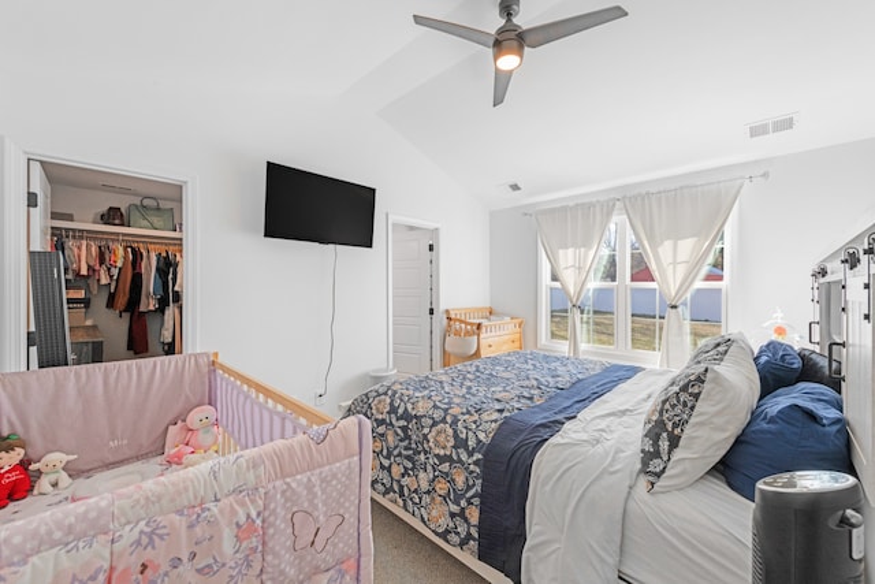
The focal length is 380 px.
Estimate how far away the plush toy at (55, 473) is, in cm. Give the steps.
Opposite edges: (32, 493), (76, 455)
Physical size ~ 23.8 cm
Apparent size = sqrt((76 - 32)**2 + (493 - 455)**2) = 58 px
Distance = focal length * physical size / apparent size = 380 * 23.8 / 58 = 155.9 cm
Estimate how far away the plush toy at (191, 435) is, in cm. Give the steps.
Opposite edges: (196, 407), (195, 464)
Physical size ~ 28.3 cm
Apparent size = sqrt((196 - 195)**2 + (464 - 407)**2) = 57 px
Distance = focal length * physical size / apparent size = 380 * 28.3 / 57 = 188.7 cm
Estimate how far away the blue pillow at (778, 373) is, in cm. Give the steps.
Opposite edges: (771, 340), (771, 393)
Physical size ~ 23.5 cm
Apparent size = 393 - 340 = 53 px
Distance = focal length * physical size / apparent size = 380 * 23.5 / 53 = 168.5 cm
